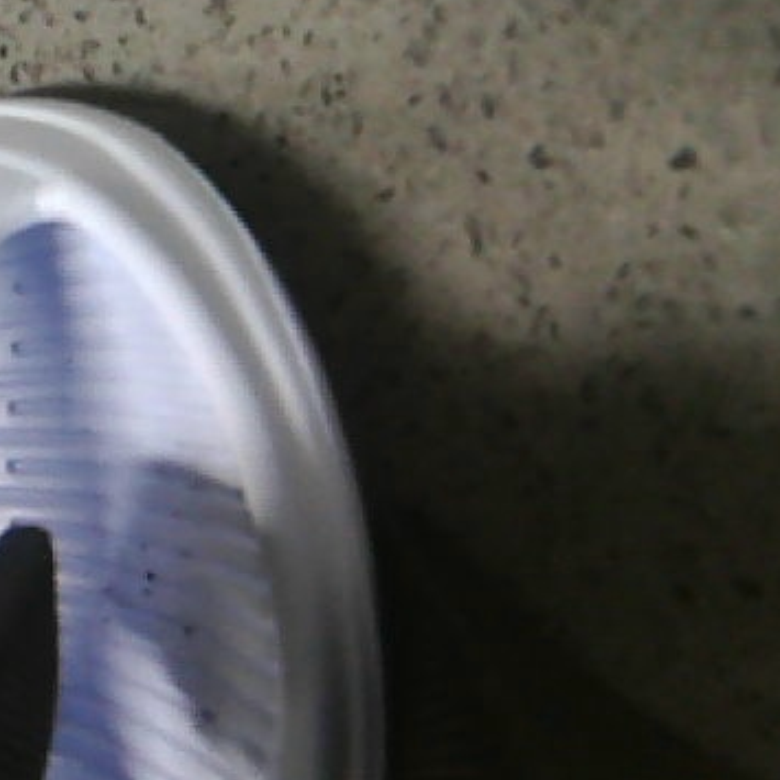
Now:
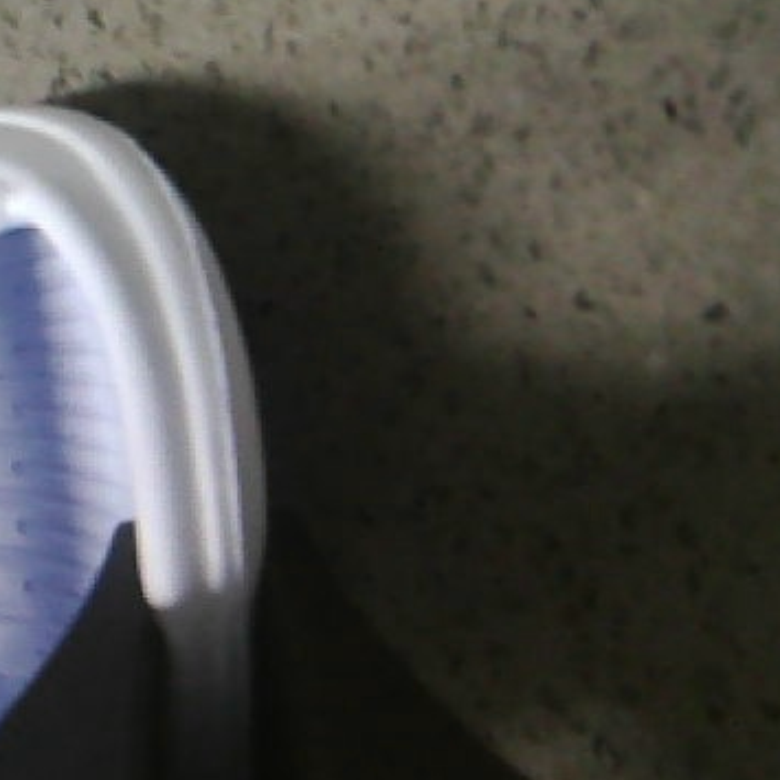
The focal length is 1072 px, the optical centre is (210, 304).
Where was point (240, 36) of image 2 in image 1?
out of view
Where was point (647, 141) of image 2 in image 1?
out of view
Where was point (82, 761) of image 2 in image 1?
on the gripper
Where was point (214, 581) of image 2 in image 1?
moved
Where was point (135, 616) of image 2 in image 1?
on the gripper
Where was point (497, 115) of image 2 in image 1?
out of view
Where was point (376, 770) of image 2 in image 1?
on the gripper
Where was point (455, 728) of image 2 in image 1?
on the gripper
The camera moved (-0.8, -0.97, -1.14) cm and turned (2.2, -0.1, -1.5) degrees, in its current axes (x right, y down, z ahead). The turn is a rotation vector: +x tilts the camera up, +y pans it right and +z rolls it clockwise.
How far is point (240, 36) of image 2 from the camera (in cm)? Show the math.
In image 1: out of view, so can't triangulate
Estimated depth ≈ 15.4 cm
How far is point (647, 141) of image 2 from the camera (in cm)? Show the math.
In image 1: out of view, so can't triangulate
Estimated depth ≈ 11.9 cm
